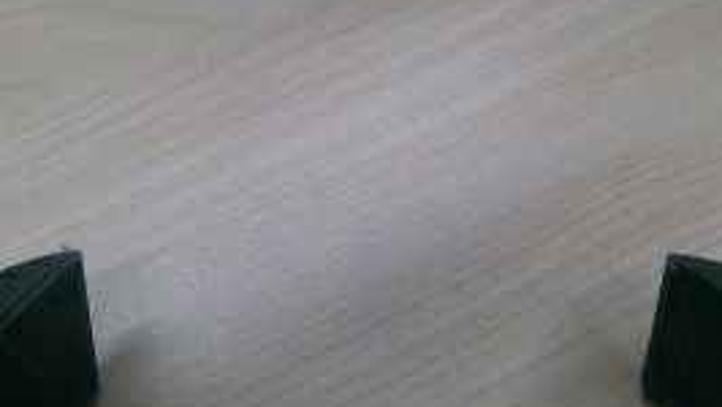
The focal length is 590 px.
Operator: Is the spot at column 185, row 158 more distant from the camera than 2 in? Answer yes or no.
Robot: yes
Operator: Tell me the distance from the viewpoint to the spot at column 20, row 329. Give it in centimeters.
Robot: 7 cm
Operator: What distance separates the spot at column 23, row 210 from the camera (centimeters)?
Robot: 11 cm
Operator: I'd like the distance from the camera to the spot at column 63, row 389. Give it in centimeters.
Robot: 8 cm
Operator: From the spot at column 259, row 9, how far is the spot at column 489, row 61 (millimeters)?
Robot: 54 mm
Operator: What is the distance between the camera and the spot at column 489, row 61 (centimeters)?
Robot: 14 cm
